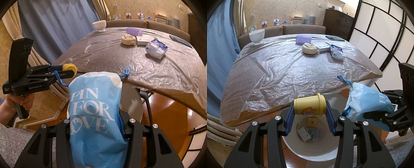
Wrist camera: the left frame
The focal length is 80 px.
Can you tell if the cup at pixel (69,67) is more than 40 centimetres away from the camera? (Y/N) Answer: N
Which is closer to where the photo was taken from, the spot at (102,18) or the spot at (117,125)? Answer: The spot at (117,125)
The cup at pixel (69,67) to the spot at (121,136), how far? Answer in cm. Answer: Approximately 16.5 centimetres
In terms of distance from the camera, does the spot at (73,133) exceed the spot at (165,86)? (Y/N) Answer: N
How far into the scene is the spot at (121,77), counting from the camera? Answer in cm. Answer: Approximately 16.7 centimetres
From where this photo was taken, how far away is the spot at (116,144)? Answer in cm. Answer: Approximately 6.2 centimetres
